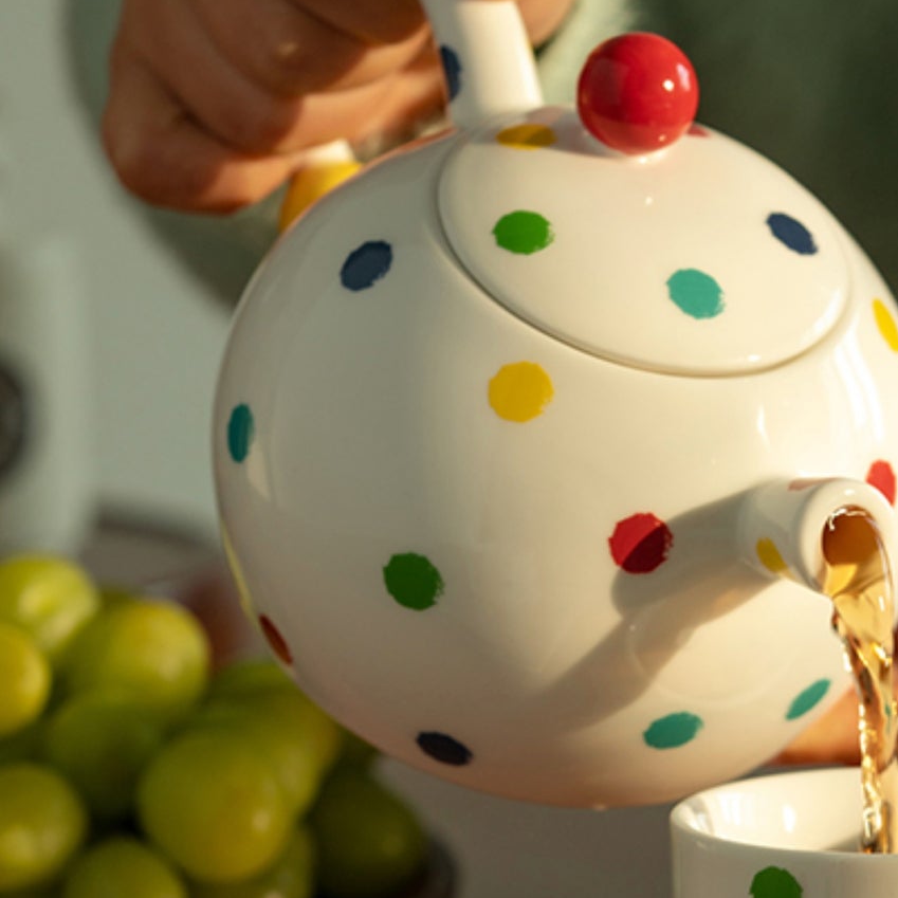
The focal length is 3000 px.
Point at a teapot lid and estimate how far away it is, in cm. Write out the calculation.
Location: (644, 226)
Opposite edges: (457, 144), (840, 312)
Apparent size = sqrt((840 - 457)**2 + (312 - 144)**2) = 418 px
Actual size ~ 6.9 cm
Distance = focal length * actual size / apparent size = 3000 * 6.9 / 418 = 49.5 cm
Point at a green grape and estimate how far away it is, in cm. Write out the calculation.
Location: (215, 804)
Opposite edges: (162, 747), (268, 863)
Apparent size = sqrt((268 - 162)**2 + (863 - 747)**2) = 157 px
Actual size ~ 3.2 cm
Distance = focal length * actual size / apparent size = 3000 * 3.2 / 157 = 61.1 cm
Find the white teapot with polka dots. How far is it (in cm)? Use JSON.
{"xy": [566, 431], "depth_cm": 48.3}
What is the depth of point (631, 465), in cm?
48.5
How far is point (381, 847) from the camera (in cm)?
65.9
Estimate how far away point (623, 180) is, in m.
0.502
